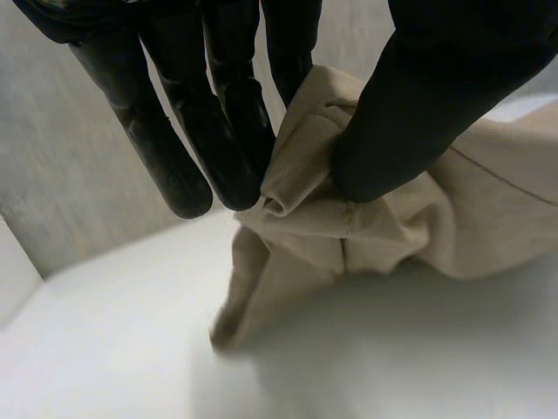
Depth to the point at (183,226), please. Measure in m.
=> Approx. 0.710 metres
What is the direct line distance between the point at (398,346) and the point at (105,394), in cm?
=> Approx. 26.2 centimetres
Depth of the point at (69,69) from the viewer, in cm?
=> Approx. 60.8 centimetres
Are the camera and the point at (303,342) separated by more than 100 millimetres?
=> Yes
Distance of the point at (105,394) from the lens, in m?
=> Approx. 0.308 metres
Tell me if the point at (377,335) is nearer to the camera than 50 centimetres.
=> Yes
